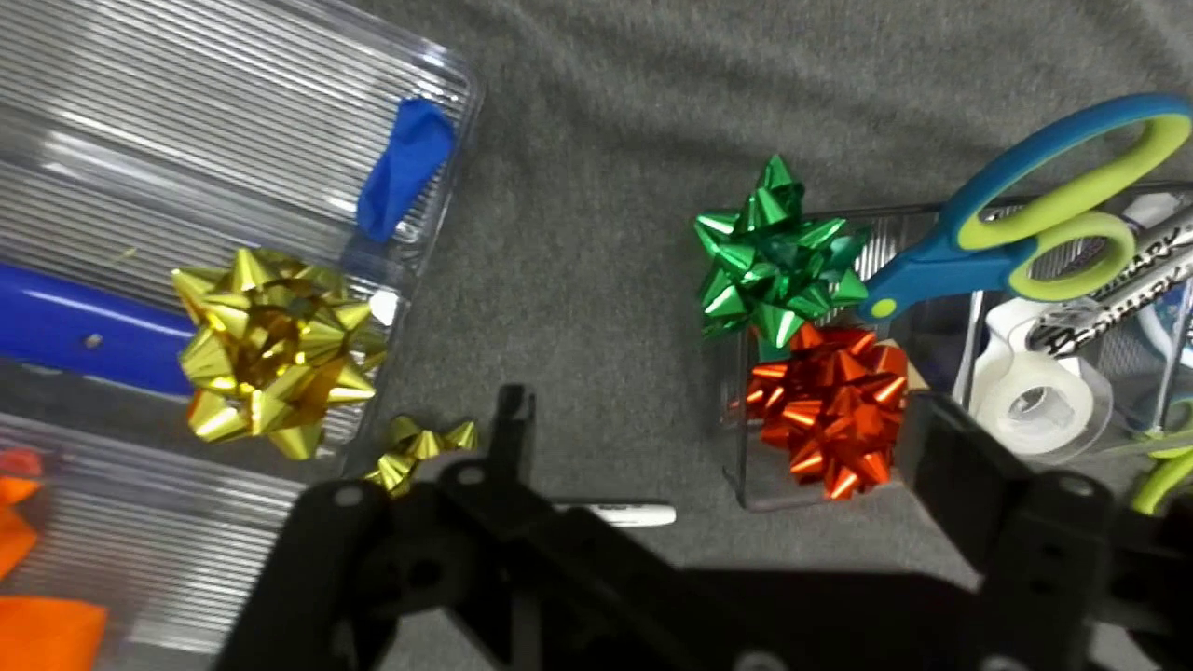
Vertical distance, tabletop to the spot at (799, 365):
5.5 cm
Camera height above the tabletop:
29.1 cm
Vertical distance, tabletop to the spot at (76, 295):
5.2 cm
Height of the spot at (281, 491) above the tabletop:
7.2 cm
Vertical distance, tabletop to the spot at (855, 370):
6.8 cm
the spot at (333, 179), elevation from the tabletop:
0.0 cm
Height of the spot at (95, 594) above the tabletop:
7.9 cm
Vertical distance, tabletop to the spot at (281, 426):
8.2 cm
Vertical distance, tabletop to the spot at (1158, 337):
2.9 cm
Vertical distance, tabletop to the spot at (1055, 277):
4.8 cm
